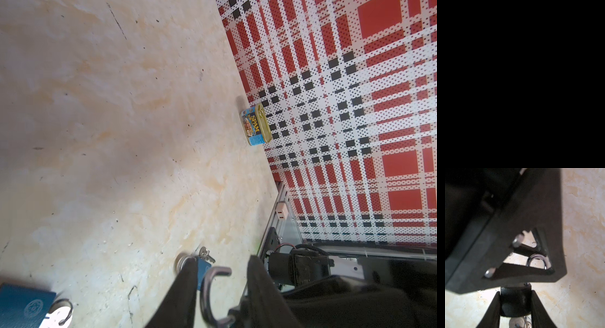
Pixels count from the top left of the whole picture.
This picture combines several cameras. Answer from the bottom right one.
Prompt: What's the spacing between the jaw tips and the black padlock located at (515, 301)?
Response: 1.2 centimetres

